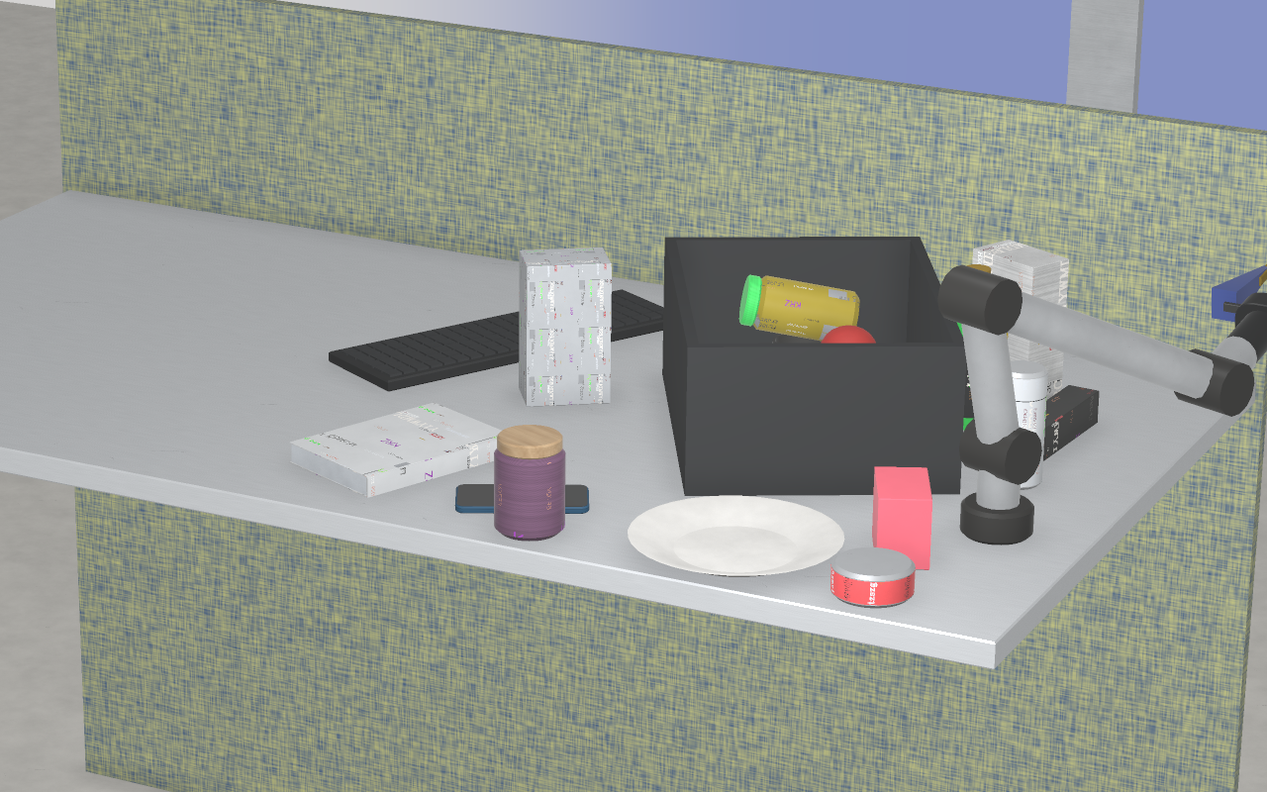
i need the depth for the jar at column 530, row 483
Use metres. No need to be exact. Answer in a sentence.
I'd say 3.8 m.
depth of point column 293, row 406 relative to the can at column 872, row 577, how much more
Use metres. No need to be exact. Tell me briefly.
0.6 m farther.
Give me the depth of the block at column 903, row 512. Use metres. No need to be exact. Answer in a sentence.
That's 3.8 m.
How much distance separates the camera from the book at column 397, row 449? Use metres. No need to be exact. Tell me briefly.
Looks like 4.0 m.
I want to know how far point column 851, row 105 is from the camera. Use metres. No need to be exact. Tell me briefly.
4.5 m.
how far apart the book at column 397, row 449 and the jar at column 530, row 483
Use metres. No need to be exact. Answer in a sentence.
That's roughly 0.3 m.
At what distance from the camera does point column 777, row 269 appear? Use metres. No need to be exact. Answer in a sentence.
The depth is 4.3 m.
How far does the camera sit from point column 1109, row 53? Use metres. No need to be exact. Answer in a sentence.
It's about 7.2 m away.
